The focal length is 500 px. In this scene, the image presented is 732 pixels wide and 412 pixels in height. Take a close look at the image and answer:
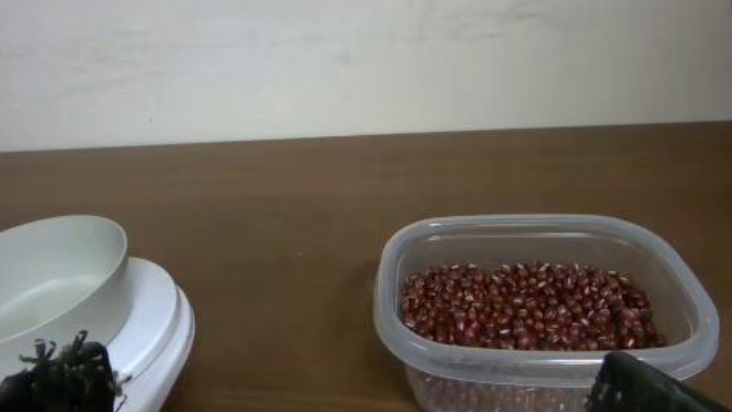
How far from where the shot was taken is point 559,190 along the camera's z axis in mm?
474

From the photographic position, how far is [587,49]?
55.3 centimetres

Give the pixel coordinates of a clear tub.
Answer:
(545, 374)

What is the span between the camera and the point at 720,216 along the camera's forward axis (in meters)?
0.420

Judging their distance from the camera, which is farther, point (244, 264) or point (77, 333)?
point (244, 264)

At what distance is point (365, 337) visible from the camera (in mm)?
335

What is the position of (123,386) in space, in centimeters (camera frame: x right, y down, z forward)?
(-13.5, 10.0, 27.6)

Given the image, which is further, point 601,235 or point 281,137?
point 281,137

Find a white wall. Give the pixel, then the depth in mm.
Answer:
(331, 22), 562 mm

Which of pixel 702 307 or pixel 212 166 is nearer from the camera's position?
pixel 702 307

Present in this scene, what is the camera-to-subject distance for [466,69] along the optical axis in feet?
1.889

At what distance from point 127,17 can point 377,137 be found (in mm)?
332

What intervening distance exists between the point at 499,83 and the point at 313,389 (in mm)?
422

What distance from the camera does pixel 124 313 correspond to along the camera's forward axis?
30.1 cm

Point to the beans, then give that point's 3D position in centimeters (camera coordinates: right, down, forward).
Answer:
(532, 305), at (9.3, 5.6, 28.2)

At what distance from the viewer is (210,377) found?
315 mm

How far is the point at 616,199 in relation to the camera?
0.453 m

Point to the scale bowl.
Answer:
(11,291)

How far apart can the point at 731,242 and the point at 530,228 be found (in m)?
0.202

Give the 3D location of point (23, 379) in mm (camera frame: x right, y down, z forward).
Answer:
(-52, 26, 75)

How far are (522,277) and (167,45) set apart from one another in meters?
0.502
